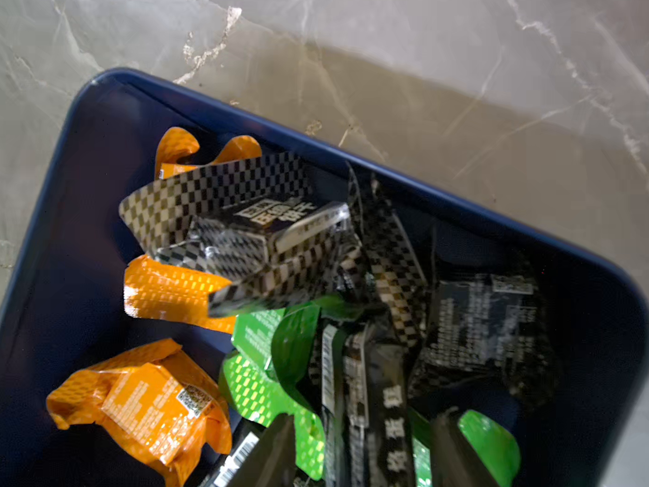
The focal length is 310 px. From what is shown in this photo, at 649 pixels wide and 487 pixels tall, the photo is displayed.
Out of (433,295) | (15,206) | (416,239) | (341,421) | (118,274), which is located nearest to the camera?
(341,421)

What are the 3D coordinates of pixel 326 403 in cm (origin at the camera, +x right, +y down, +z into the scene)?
(0.1, 4.7, 9.7)

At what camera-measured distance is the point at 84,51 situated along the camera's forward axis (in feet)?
0.642

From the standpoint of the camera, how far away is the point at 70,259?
139mm

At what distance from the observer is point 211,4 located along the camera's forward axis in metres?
0.174

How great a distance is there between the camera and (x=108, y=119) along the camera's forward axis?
0.418 ft

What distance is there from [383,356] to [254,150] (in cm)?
10.4

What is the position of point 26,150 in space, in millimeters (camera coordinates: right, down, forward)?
(-172, -50, 204)

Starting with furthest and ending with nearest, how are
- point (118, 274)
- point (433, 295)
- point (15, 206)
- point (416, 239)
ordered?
point (15, 206) → point (118, 274) → point (416, 239) → point (433, 295)

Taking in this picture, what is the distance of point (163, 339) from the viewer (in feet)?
0.560

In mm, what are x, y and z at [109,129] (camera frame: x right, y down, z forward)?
(-81, -40, 130)

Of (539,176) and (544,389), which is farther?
(539,176)

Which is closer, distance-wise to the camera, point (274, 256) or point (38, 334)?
point (274, 256)

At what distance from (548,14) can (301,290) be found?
0.500 feet

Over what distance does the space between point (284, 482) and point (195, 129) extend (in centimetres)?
14.7

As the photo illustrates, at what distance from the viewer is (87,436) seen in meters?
0.175

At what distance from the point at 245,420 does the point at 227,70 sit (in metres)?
0.161

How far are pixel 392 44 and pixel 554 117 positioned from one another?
7.9 centimetres

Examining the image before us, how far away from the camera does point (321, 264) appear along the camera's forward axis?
0.322 ft

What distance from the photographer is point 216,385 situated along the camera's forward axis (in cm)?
15.9

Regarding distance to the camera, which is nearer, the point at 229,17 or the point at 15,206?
the point at 229,17

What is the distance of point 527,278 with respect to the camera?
0.108 meters

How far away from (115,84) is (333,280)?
100mm
